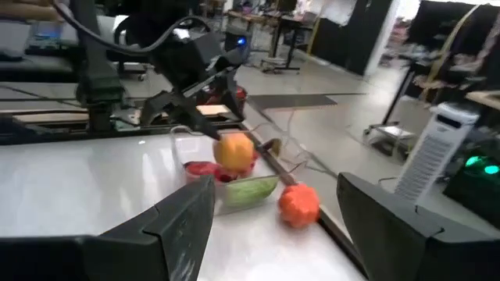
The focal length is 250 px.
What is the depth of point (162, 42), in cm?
34.5
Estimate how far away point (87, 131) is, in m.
0.609
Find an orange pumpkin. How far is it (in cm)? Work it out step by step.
Location: (299, 200)
Edges: (299, 184), (299, 227)
Size in pixels = 227 - 184 = 43 px
Physical size: about 7.9 cm
Depth = focal length * physical size / size in pixels = 250 * 7.9 / 43 = 45.9 cm
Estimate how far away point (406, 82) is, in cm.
314.6
